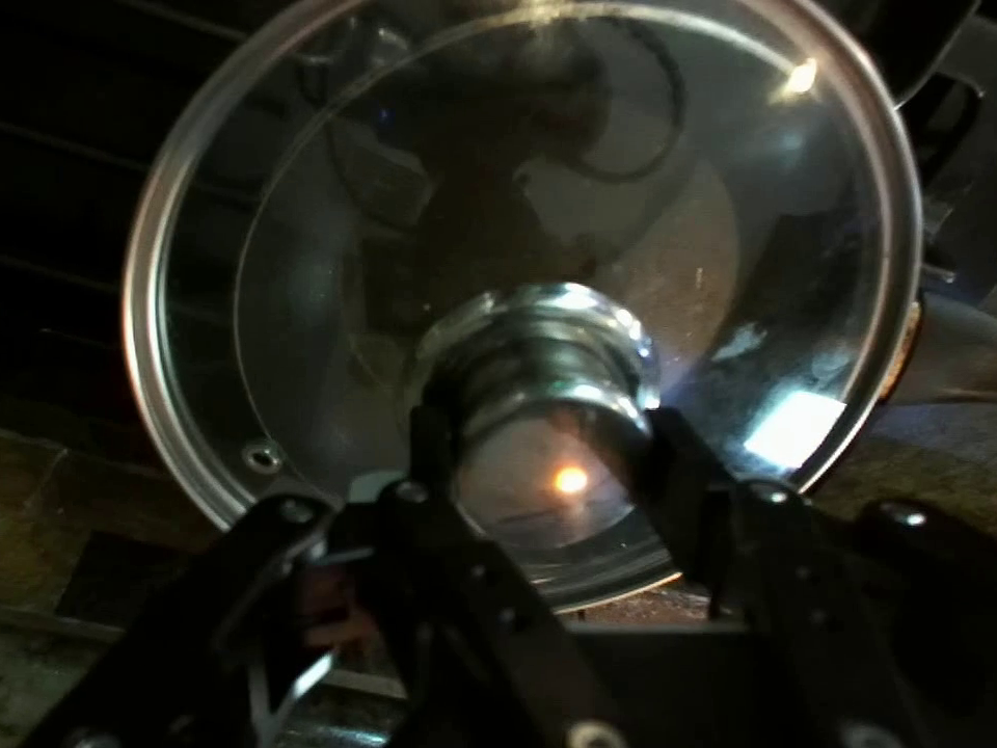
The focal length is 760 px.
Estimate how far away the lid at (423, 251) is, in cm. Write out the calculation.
Real span ≈ 17.6 cm
Edges: (128, 272), (919, 218)
Span in the image = sqrt((919 - 128)^2 + (272 - 218)^2) = 793 px
Distance = focal length * real span / span in the image = 760 * 17.6 / 793 = 16.9 cm
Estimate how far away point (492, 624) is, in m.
0.087
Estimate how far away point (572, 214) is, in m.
0.169
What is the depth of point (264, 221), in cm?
16.8
